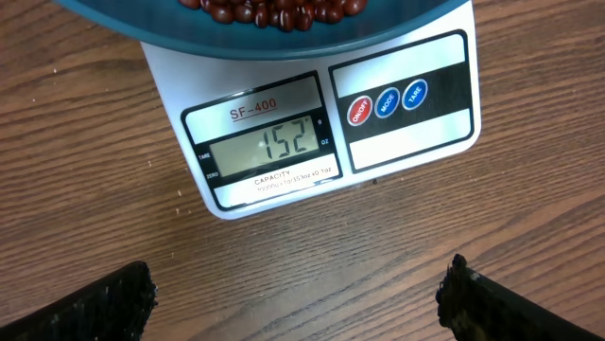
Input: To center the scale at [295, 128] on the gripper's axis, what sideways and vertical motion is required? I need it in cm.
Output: left by 0.4 cm; up by 2.4 cm
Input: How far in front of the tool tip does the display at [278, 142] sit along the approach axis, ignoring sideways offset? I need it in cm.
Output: 7.5 cm
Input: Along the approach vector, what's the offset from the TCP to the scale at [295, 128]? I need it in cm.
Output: 7.7 cm
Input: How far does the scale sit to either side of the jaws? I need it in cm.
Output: left by 0.4 cm
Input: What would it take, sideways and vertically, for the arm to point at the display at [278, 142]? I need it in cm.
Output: left by 1.2 cm; up by 1.7 cm
